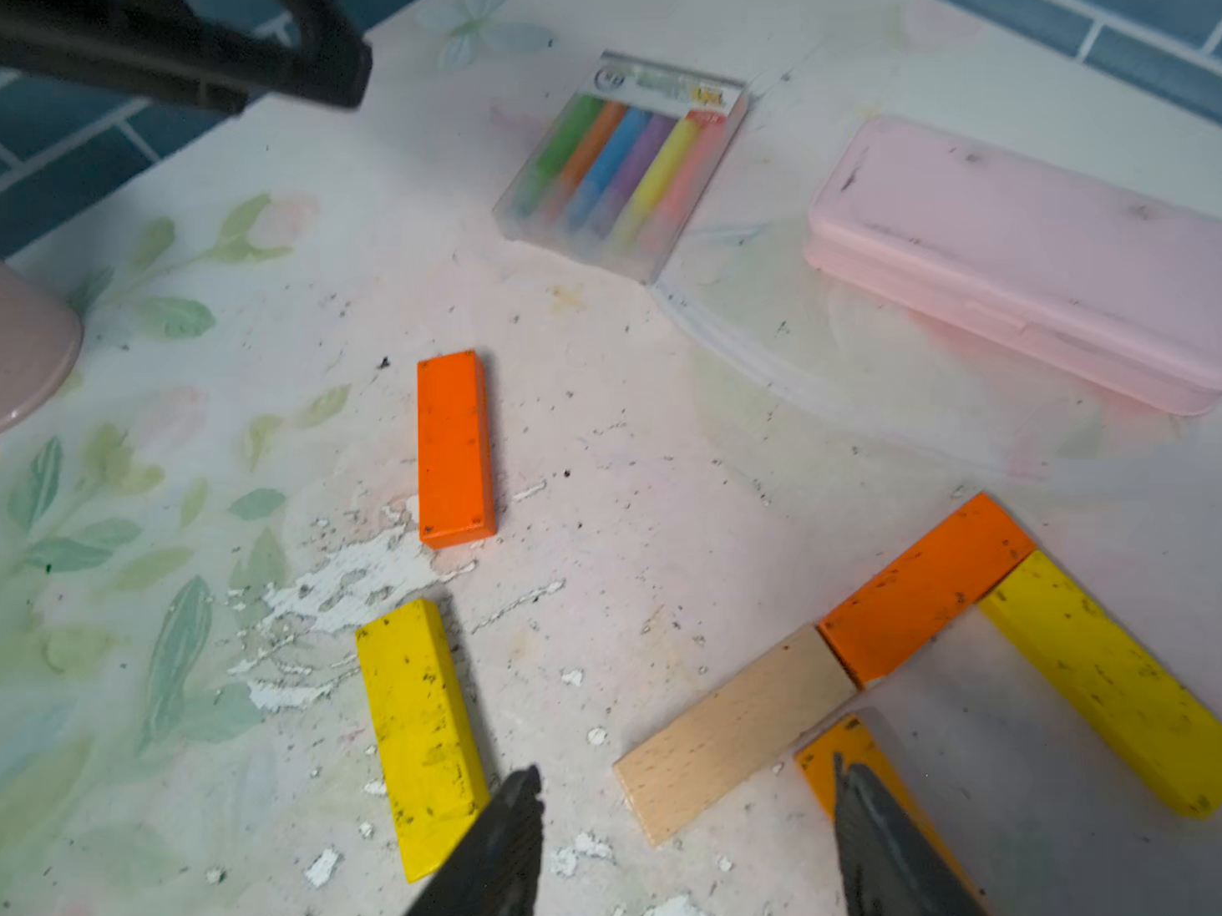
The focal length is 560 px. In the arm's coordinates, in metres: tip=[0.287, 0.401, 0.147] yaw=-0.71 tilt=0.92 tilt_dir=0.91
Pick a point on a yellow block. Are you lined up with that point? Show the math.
Yellow block: pixel (1148, 717)
Spot straight below the gripper: (701, 781)
Offset right in the picture ≈ 0.157 m
Offset up in the picture ≈ 0.019 m
Picture right, in the arm's axes = (cos(yaw), sin(yaw)) = (cos(-0.71), sin(-0.71)) = (0.758, -0.652)
Picture up, in the arm's axes = (-sin(yaw), cos(yaw)) = (0.652, 0.758)
Move = offset right * picture right + offset up * picture up = 0.157 * (0.758, -0.652) + 0.019 * (0.652, 0.758) = (0.131, -0.088) m
Target = tip + move = (0.287, 0.401) + (0.131, -0.088) = (0.418, 0.313) m
Length of the move = sqrt(0.131^2 + (-0.088)^2) = 0.158 m
Lined up (within 0.02 m)? 0.158 >= 0.02, so no
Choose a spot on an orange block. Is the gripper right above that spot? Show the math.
Orange block: pixel (960, 561)
Spot straight below the gripper: (701, 781)
Offset right in the picture ≈ 0.103 m
Offset up in the picture ≈ 0.073 m
Picture right, in the arm's axes = (cos(yaw), sin(yaw)) = (cos(-0.71), sin(-0.71)) = (0.758, -0.652)
Picture up, in the arm's axes = (-sin(yaw), cos(yaw)) = (0.652, 0.758)
Move = offset right * picture right + offset up * picture up = 0.103 * (0.758, -0.652) + 0.073 * (0.652, 0.758) = (0.126, -0.012) m
Target = tip + move = (0.287, 0.401) + (0.126, -0.012) = (0.413, 0.389) m
Length of the move = sqrt(0.126^2 + (-0.012)^2) = 0.127 m
Lined up (within 0.02 m)? 0.127 >= 0.02, so no
